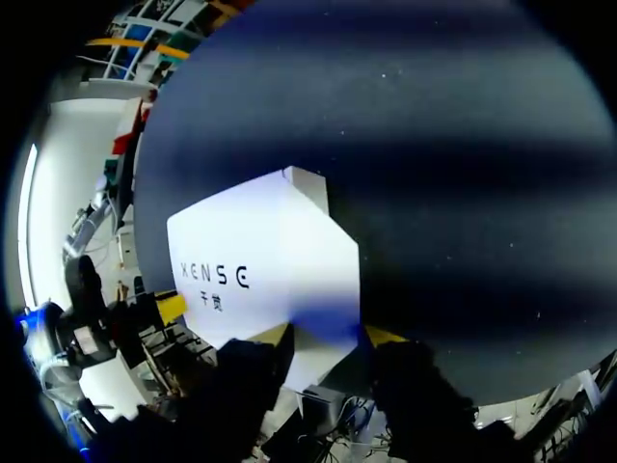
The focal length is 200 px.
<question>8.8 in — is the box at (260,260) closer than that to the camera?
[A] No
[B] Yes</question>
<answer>B</answer>
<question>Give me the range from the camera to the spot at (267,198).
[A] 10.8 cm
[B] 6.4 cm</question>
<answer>A</answer>
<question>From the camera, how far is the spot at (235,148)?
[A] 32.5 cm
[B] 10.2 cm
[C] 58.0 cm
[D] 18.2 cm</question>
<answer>D</answer>
